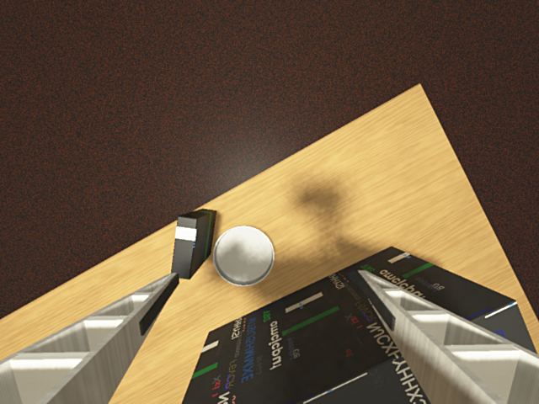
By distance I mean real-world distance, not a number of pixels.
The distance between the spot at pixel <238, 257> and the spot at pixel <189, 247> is 9.0 centimetres.
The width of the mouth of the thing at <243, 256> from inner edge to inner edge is 6.9 centimetres.
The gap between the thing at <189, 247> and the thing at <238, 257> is 0.4 centimetres.
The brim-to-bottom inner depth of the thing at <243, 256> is 0.8 centimetres.
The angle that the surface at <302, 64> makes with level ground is 0°.
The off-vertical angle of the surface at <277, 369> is 0°.
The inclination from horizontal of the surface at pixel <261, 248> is 0°.
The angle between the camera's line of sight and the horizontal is 87°.
